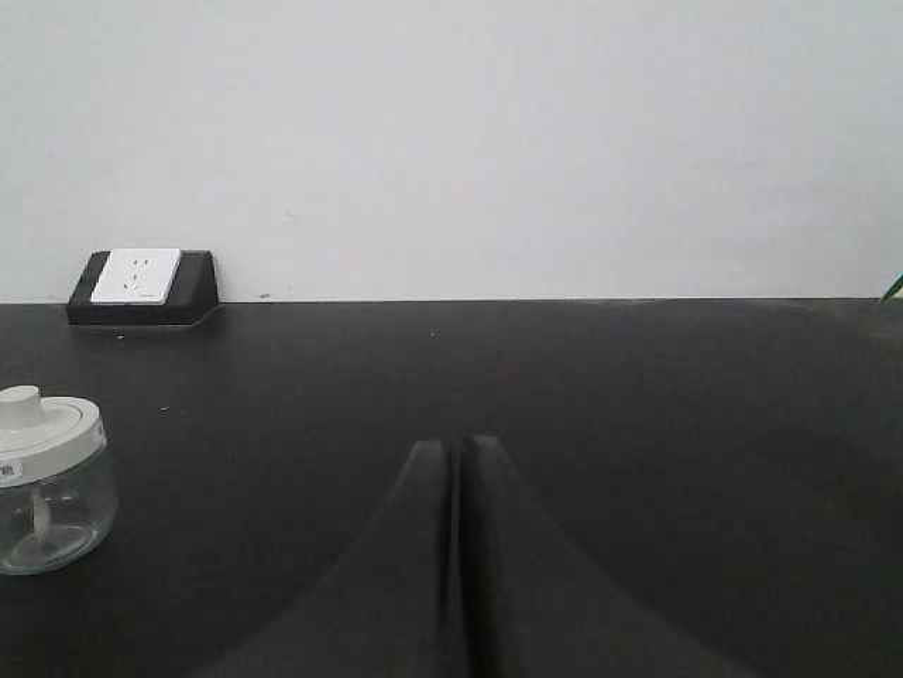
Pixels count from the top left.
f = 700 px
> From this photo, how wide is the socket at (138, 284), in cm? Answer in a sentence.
Width-wise, the socket at (138, 284) comes in at 9.1 centimeters.
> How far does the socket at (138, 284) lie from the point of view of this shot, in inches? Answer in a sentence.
Relative to the camera, the socket at (138, 284) sits at a depth of 32.6 inches.
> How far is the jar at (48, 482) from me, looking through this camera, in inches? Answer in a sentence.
The distance from the camera to the jar at (48, 482) is 15.0 inches.
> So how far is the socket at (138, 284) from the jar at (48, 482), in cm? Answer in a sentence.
distance from the socket at (138, 284) to the jar at (48, 482) is roughly 48.8 centimeters
